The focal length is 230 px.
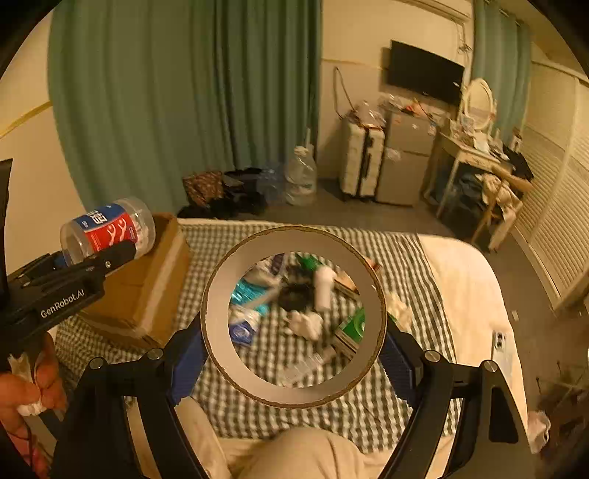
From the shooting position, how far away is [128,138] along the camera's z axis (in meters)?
0.797

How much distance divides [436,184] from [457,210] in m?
0.327

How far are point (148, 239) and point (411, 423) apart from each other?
22.1cm

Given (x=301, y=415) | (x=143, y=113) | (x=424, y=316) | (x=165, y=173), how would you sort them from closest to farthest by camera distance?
(x=301, y=415) → (x=424, y=316) → (x=143, y=113) → (x=165, y=173)

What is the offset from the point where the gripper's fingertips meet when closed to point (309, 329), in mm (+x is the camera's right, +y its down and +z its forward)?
(25, 112, 260)

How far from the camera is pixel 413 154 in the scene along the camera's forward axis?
144.9cm

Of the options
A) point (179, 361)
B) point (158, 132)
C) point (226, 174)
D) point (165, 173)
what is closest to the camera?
point (179, 361)

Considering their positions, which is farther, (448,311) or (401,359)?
(448,311)

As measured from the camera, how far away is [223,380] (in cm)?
35.2

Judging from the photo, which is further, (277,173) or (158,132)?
(277,173)

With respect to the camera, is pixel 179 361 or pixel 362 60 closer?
pixel 179 361

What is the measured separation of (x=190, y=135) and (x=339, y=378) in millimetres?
1813

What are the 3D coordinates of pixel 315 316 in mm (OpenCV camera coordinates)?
(38, 129, 406)

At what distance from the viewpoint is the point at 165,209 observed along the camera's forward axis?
1242 mm

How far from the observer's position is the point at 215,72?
56.97 inches

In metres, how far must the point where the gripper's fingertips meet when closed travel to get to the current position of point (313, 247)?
0.048

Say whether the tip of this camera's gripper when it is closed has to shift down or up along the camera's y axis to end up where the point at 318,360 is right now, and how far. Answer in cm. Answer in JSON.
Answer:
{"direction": "down", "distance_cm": 16.7}

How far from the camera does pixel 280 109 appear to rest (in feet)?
5.726

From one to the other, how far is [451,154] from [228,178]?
1954mm

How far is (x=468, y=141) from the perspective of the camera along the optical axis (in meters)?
1.321

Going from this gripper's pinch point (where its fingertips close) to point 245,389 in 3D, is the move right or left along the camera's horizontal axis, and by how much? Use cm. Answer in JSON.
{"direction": "left", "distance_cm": 2.1}

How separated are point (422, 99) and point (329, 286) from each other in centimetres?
193.5

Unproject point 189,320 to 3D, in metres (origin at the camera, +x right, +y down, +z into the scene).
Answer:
(-0.227, 0.159, 0.436)

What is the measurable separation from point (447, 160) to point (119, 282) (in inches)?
88.64

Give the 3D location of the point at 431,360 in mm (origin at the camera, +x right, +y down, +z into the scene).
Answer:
(49, 41, 63)

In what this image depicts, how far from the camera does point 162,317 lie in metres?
0.366

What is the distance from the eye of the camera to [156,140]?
3.386ft
